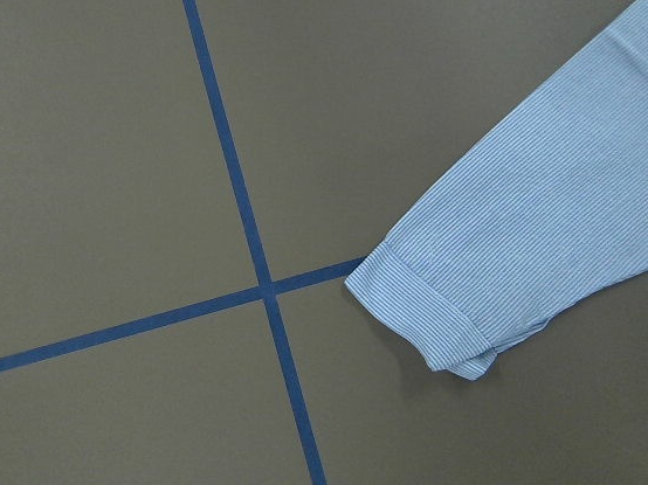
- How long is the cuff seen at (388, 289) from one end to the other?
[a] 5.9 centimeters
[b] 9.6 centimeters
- [b] 9.6 centimeters
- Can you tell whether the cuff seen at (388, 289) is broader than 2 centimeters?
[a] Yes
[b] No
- [a] Yes
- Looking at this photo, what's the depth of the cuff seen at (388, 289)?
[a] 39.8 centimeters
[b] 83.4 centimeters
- [a] 39.8 centimeters
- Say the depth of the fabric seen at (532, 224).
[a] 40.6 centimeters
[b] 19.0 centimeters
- [a] 40.6 centimeters
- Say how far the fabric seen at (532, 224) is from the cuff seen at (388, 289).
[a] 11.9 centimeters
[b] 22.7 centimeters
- [a] 11.9 centimeters
